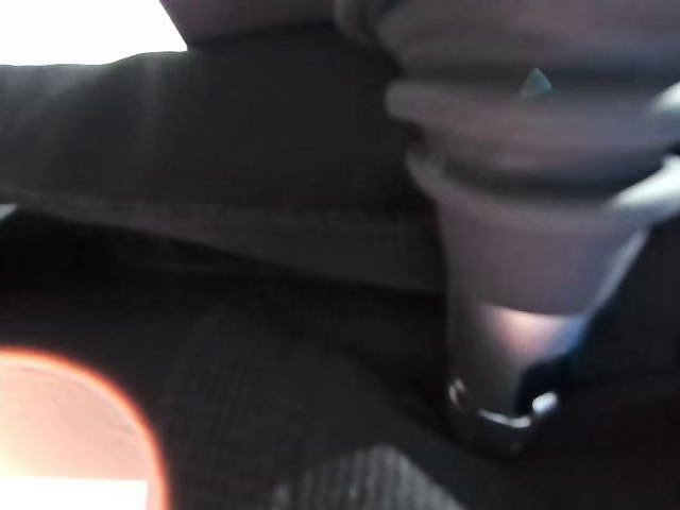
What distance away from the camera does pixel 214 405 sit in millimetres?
78

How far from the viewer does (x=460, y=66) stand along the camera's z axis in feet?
0.21

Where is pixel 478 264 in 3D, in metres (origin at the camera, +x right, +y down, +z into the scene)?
(0.027, -0.002, 0.068)

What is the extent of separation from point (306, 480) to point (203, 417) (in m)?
0.03

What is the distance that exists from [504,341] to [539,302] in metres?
0.01

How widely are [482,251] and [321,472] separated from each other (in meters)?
0.05

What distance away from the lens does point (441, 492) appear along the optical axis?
0.07 metres

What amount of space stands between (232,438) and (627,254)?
8.9cm

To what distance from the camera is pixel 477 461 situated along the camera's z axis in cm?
8.6

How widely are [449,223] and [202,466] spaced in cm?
7.3

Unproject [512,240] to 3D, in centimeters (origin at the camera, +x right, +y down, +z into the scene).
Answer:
(3.2, -0.6, 6.4)

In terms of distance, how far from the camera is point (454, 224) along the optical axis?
6.5 centimetres

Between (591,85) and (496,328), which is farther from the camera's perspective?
(496,328)

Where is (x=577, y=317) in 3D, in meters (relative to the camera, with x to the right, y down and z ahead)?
(0.046, 0.009, 0.066)

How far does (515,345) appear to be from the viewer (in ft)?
0.24

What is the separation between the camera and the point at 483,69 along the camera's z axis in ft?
0.20

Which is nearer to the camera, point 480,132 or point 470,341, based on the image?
point 480,132

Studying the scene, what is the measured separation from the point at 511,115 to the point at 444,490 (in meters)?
0.07

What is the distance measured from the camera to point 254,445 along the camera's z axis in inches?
2.88

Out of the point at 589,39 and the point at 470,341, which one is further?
the point at 470,341

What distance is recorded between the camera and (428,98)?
6.1 centimetres
